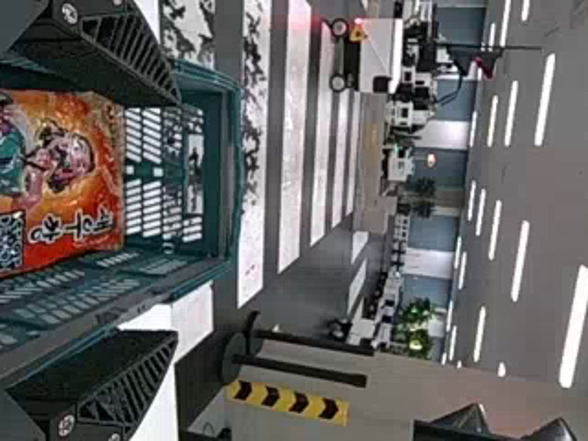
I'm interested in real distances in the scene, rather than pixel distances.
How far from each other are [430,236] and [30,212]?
13914 millimetres

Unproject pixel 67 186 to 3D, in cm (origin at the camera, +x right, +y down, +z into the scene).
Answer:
(-20.0, -3.0, 37.0)

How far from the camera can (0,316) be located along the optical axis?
0.290 metres

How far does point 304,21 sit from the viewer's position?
10.730 feet

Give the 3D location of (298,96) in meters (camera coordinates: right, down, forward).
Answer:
(0.046, -1.041, 3.339)

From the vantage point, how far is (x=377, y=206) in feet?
24.486

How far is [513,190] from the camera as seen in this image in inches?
263.10

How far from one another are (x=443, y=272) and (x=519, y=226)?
7567mm

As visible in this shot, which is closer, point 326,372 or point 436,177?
point 326,372

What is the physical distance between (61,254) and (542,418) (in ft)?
9.436

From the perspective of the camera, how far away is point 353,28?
397.6cm

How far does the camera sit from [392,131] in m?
9.743

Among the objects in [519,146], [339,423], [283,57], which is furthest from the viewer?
[519,146]

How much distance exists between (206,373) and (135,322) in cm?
197.0

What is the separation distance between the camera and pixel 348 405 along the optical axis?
2406 mm

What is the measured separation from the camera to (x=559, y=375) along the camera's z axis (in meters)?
3.823

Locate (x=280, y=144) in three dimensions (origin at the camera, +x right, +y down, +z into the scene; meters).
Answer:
(-0.097, -0.584, 3.064)

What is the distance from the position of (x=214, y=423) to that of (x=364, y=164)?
5036mm

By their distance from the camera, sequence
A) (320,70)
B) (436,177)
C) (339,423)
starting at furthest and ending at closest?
(436,177) → (320,70) → (339,423)

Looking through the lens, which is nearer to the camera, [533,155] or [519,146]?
[533,155]

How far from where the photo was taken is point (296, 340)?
2852 millimetres

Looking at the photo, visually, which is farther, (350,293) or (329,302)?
(350,293)

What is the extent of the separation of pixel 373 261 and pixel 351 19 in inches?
265.38
